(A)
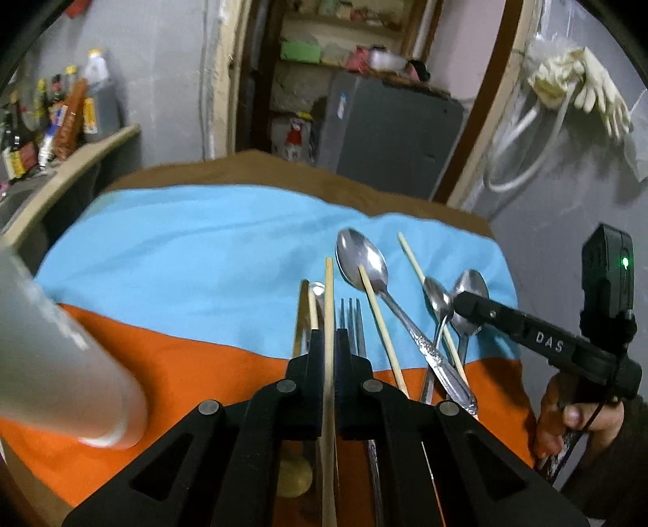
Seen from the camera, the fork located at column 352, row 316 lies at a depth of 18 centimetres.
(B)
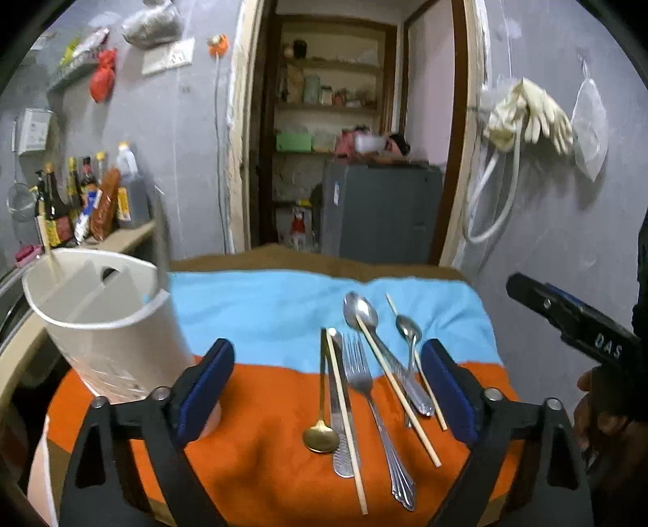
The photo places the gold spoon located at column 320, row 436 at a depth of 17 centimetres.
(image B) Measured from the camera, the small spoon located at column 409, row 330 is 26 centimetres away.
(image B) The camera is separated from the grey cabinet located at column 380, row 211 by 108 centimetres.
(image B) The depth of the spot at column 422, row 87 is 115 centimetres.
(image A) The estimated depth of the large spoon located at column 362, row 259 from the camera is 19 centimetres.
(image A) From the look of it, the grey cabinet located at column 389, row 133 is 85 centimetres from the camera.
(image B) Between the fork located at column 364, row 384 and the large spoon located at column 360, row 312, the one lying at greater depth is the large spoon.
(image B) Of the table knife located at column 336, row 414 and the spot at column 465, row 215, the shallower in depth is the table knife located at column 336, row 414.
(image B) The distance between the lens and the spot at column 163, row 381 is 12 centimetres.
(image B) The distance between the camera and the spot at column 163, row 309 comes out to 10 centimetres.
